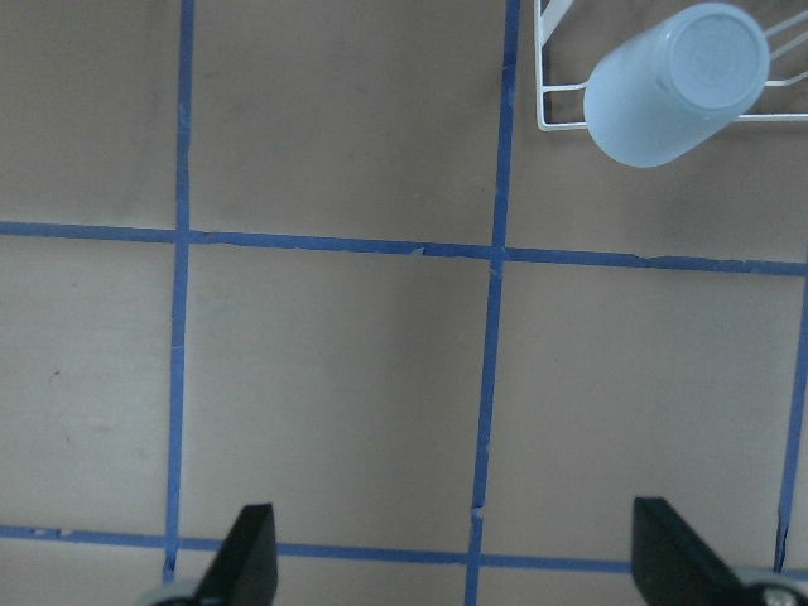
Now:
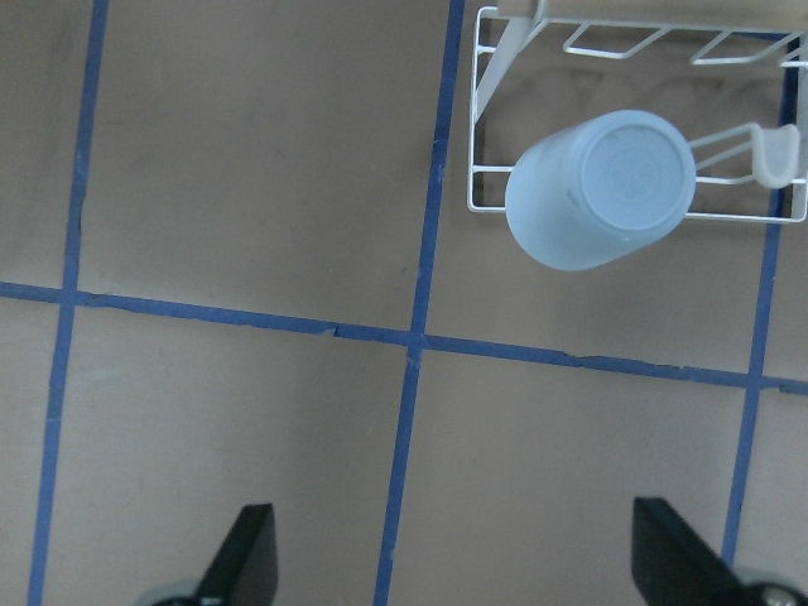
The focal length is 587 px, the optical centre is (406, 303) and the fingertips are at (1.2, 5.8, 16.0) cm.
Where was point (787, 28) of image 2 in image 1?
out of view
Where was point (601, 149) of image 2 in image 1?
[685, 38]
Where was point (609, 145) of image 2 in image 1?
[691, 35]
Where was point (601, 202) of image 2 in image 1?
[687, 85]
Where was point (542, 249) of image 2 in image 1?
[624, 144]
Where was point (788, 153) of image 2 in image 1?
out of view
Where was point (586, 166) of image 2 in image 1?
[673, 54]
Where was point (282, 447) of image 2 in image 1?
[382, 358]
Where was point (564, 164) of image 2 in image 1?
[652, 55]
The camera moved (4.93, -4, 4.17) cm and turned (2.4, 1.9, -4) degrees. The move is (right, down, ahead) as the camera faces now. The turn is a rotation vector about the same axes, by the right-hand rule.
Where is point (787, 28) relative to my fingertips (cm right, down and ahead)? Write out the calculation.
Match in image 1: out of view, so can't triangulate
Estimated depth ≈ 23.1 cm
Right of the camera = (x − centre x) × depth / focal length = (787 − 406) × 23.1 / 587 = 15.0 cm
Down from the camera = (y − centre y) × depth / focal length = (28 − 303) × 23.1 / 587 = -10.8 cm
Offset = (right, down, depth) − fingertips = (15.0, -10.8, 23.1) − (1.2, 5.8, 16.0) = (13.8, -16.6, 7.1) cm
Between the fingers? no
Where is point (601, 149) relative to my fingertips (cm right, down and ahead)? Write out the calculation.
Match in image 1: (685, 38)
Lens distortion: small
Without the rotation = (685, 38) rotated by (-2.4, -1.9, 4) degrees = (673, 89)
Parallax in x = 673 − 601 = 72 px
Pixels from centre = 673 − 406 = 267 px
Depth = (focal length × move right − pixels from centre × move ahead) / parallax = (587 × 4.93 − 267 × 4.17) / 72 = (2893.91 − 1113.39) / 72 = 1780.52 / 72 = 24.7 cm
Right of the camera = (x − centre x) × depth / focal length = (601 − 406) × 24.7 / 587 = 8.2 cm
Down from the camera = (y − centre y) × depth / focal length = (149 − 303) × 24.7 / 587 = -6.5 cm
Offset = (right, down, depth) − fingertips = (8.2, -6.5, 24.7) − (1.2, 5.8, 16.0) = (7.0, -12.3, 8.7) cm
Between the fingers? no
